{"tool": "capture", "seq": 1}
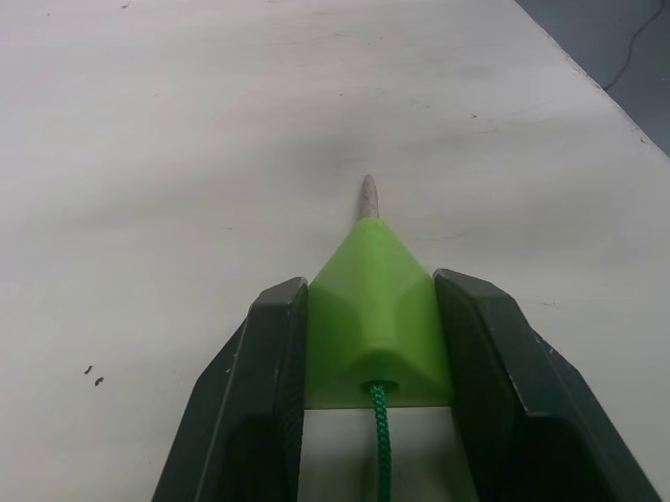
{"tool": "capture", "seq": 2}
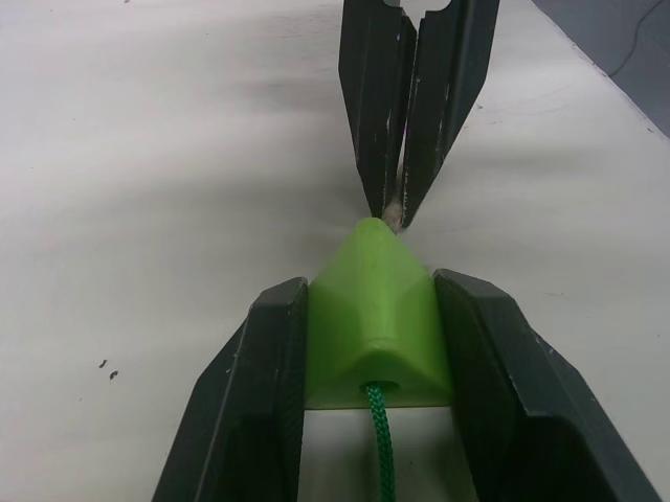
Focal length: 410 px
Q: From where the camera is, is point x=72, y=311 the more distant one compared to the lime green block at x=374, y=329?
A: yes
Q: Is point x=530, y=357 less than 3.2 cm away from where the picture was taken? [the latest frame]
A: no
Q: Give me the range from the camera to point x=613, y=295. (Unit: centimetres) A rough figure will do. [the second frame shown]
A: Around 10 cm.
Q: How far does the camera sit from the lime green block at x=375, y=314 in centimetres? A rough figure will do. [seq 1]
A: It's about 8 cm away.
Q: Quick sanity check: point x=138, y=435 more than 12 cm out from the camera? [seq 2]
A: no
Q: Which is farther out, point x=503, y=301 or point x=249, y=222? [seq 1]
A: My answer is point x=249, y=222.
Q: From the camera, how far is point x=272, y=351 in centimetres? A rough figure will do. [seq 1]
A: The depth is 7 cm.
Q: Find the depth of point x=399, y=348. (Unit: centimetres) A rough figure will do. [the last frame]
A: I'd say 7 cm.
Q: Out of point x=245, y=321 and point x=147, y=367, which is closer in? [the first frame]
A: It's point x=245, y=321.
